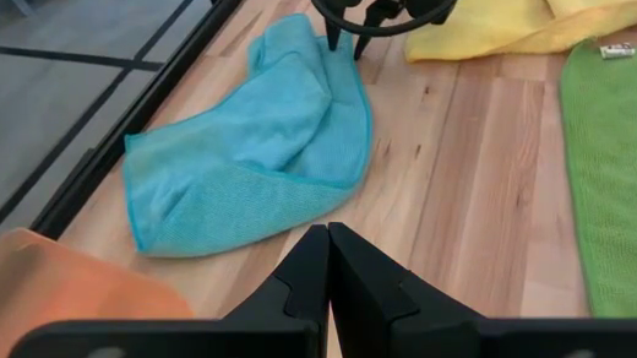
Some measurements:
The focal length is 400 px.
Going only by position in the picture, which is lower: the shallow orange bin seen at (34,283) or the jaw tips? The shallow orange bin seen at (34,283) is lower in the picture.
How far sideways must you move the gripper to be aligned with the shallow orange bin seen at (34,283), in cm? It comes to 23.4 centimeters to the left.
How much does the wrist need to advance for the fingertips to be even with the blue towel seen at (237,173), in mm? It's 235 millimeters.
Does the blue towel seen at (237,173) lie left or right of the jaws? Left, judging by the image.
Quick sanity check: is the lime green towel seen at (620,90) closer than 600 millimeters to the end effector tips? Yes.
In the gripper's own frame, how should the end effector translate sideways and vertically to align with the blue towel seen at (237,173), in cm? Move the gripper 5.6 centimeters to the left and 6.7 centimeters down.
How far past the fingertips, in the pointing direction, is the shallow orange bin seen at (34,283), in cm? 19.5 centimeters along the approach axis.
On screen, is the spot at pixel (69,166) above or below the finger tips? The spot at pixel (69,166) appears above the finger tips in the image.
